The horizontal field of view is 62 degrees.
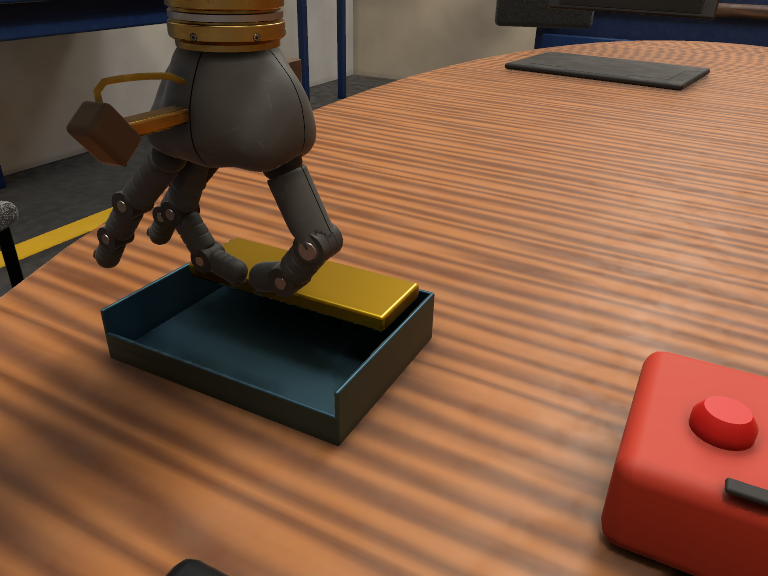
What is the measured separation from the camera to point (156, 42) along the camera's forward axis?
376.1 cm

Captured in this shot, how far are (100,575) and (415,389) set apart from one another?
0.660 feet

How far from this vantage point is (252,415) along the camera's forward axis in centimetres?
38.0

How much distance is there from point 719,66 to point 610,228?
1254 millimetres

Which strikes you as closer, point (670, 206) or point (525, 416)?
point (525, 416)

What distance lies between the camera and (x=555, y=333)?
469 mm

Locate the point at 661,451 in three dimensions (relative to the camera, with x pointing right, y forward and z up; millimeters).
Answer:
(123, 281, -72)

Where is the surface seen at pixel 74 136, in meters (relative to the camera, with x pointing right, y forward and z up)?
(-0.136, 0.280, 0.067)

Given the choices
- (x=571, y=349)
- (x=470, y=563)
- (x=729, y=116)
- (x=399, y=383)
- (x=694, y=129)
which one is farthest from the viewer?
(x=729, y=116)

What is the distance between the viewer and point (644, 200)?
726mm

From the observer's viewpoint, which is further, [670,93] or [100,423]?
[670,93]

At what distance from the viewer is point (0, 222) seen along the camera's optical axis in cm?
139.6

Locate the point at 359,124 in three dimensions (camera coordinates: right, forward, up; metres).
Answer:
(-0.039, 1.010, 0.259)

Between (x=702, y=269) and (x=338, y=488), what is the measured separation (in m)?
0.41

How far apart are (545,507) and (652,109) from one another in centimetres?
102.1

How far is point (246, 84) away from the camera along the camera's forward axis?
0.32 meters

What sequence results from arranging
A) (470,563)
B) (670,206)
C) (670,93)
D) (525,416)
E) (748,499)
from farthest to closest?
(670,93) > (670,206) > (525,416) > (470,563) > (748,499)

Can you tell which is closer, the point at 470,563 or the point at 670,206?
the point at 470,563

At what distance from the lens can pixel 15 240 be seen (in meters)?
2.46

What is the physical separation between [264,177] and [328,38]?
4.98 meters

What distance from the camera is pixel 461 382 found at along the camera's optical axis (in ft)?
1.36

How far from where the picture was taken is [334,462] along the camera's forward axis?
34.7cm

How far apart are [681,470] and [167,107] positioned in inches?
11.52
